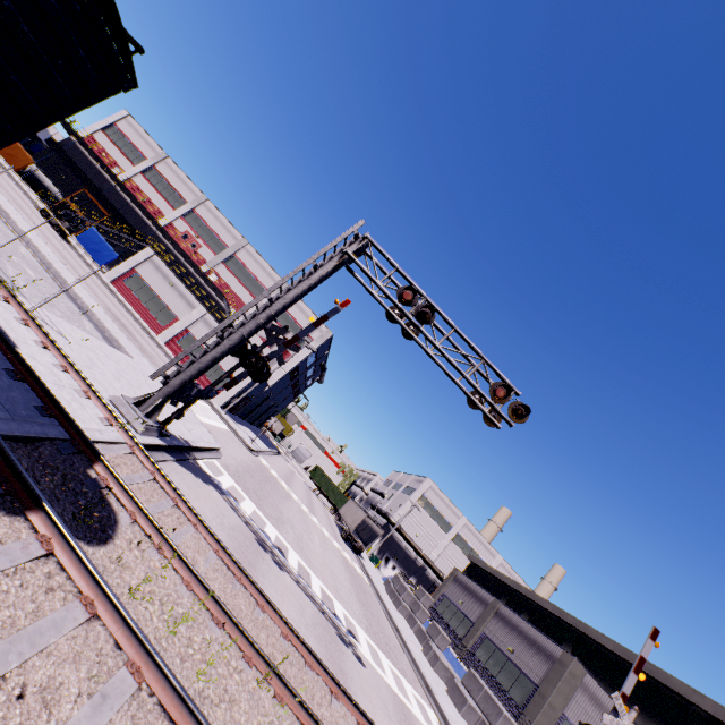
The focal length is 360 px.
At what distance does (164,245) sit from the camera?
4453cm

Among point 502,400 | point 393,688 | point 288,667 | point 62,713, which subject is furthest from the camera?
point 393,688

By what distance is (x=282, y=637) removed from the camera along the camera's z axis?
780cm

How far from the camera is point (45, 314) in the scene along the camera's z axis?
10.5 metres

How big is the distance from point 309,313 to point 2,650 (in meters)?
43.4

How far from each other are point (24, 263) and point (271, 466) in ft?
84.1

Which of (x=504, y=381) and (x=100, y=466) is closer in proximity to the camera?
(x=100, y=466)

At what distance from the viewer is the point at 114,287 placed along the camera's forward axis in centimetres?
3450

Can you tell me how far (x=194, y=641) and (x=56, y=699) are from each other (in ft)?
8.21

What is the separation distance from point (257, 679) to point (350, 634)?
9.69m

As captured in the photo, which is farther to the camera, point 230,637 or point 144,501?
point 144,501

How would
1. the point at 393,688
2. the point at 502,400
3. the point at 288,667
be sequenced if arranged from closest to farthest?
the point at 288,667 < the point at 502,400 < the point at 393,688

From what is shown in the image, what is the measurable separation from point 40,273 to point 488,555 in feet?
209

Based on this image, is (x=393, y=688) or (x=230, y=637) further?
(x=393, y=688)

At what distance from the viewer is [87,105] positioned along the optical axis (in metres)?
6.40

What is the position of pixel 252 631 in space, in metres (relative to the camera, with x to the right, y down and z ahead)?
(-2.11, 5.14, 6.92)

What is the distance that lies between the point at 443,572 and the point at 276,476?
123 feet

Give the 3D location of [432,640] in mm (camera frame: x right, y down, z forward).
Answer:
(5060, 20199, 26328)

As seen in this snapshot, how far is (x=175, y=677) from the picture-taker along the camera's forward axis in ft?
13.3

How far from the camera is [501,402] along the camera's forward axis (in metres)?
11.0

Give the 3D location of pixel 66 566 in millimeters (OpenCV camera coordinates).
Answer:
(-3396, 2344, 4156)

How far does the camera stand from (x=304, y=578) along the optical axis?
1400 cm

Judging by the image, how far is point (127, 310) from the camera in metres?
30.5
